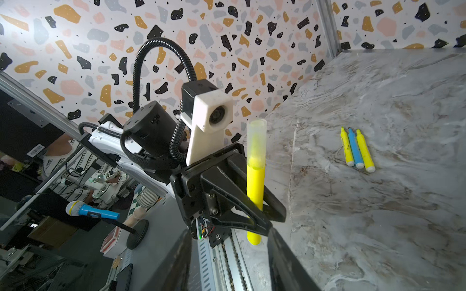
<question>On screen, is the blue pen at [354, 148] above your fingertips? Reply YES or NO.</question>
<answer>YES</answer>
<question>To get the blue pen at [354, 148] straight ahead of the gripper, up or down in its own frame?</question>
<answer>down</answer>
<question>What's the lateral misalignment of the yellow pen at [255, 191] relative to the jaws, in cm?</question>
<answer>right 2.4</answer>
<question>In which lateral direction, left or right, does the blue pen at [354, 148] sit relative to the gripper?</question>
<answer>right</answer>
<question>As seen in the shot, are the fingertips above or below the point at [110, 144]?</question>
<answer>below</answer>
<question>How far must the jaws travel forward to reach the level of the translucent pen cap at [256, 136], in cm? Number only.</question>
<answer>4.7</answer>
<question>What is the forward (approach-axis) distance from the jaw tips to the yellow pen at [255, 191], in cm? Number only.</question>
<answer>4.8</answer>
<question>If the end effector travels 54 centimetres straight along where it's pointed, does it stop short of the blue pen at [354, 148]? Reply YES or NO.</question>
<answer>NO</answer>
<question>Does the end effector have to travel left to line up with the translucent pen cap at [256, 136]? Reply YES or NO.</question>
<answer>NO</answer>
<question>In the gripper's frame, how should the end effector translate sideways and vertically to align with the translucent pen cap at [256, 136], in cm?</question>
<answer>right 2.2, up 3.8</answer>
